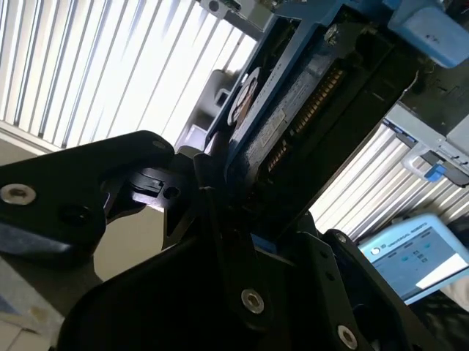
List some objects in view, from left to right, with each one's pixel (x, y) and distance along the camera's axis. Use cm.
- white window blind: [73, 72]; 43.9 cm
- white window blind: [374, 189]; 53.5 cm
- light blue electronic device: [418, 256]; 57.8 cm

